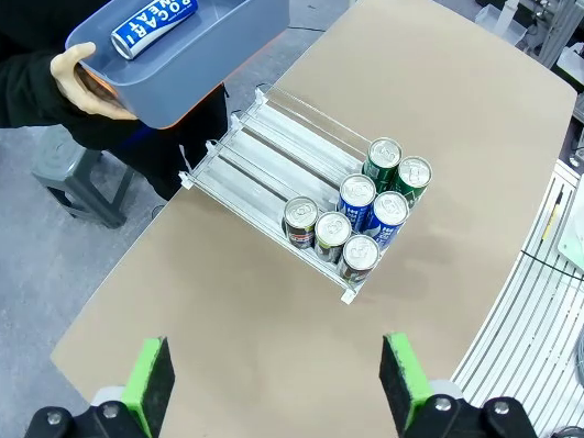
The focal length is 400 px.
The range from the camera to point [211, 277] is 67.2 centimeters.
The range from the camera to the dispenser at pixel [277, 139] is 74.8 centimeters.
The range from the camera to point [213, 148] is 74.2 centimeters.
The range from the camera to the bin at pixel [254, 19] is 45.8 centimeters.
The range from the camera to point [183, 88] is 44.8 centimeters.
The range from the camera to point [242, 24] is 44.8 centimeters.
